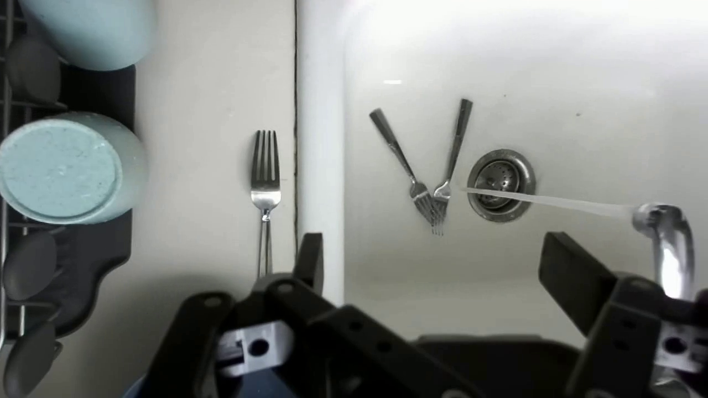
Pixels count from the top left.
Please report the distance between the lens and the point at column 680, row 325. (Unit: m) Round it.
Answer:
approximately 0.11 m
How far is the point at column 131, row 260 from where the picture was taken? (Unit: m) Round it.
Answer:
approximately 0.37 m
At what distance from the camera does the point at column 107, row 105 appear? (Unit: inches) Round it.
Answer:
approximately 13 in
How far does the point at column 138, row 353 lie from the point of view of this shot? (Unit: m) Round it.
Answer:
approximately 0.38 m
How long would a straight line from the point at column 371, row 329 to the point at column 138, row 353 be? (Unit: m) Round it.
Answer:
approximately 0.37 m
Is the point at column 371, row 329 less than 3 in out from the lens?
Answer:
no
